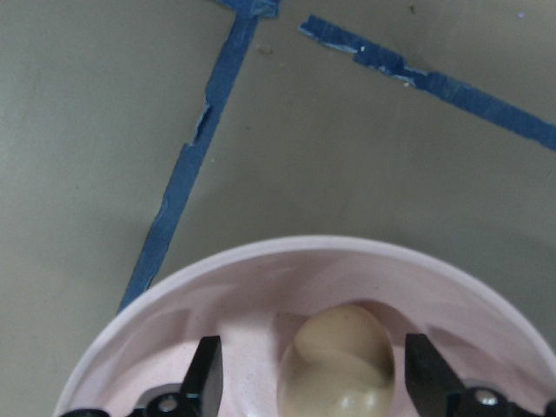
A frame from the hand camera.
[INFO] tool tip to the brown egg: 0.013 meters
